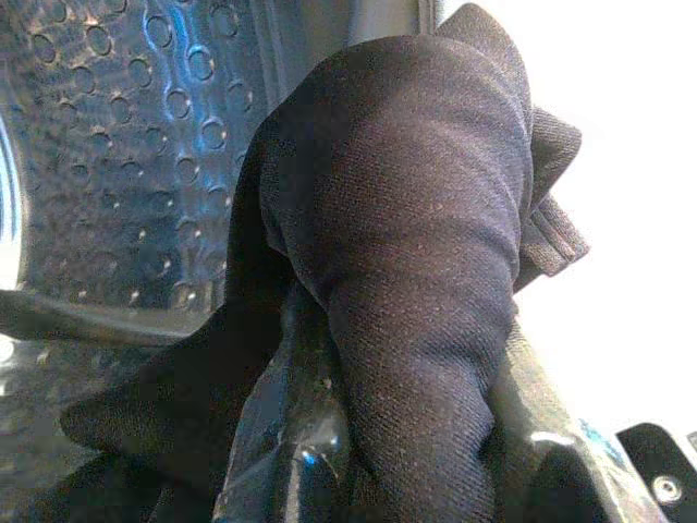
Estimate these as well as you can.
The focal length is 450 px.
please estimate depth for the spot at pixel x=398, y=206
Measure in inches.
2.4 inches
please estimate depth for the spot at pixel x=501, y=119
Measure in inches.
3.1 inches
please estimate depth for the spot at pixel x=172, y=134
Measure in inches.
15.5 inches
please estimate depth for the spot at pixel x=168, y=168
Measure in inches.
15.8 inches
